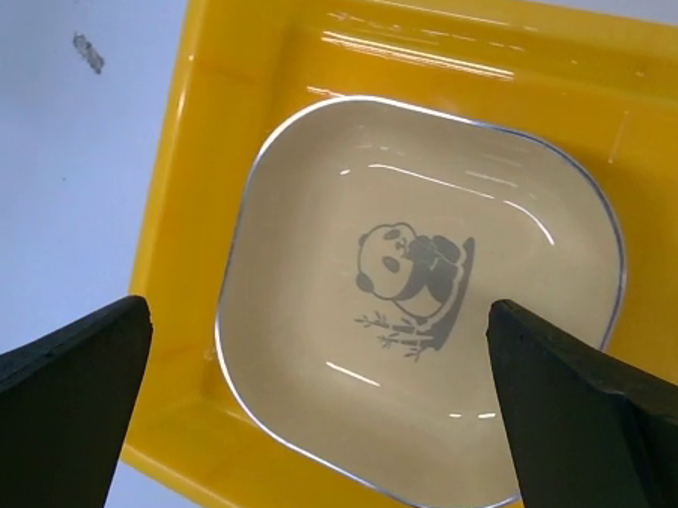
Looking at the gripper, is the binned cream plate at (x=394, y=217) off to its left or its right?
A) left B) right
B
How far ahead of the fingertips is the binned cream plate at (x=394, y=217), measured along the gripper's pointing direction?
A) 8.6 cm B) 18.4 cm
A
